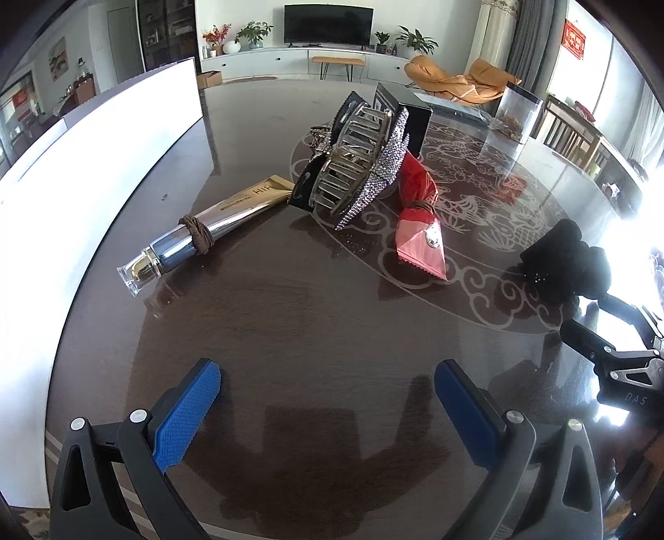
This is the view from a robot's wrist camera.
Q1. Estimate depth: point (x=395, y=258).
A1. 15.6 centimeters, roughly.

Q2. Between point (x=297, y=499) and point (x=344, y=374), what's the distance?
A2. I'd say 6.5 centimeters.

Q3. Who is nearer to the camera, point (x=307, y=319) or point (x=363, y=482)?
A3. I'd say point (x=363, y=482).

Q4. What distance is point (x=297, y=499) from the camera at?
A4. It's about 8.5 centimeters away.

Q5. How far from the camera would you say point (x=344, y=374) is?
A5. 11.8 centimeters.

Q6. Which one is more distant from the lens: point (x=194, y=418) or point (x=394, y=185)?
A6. My answer is point (x=394, y=185).

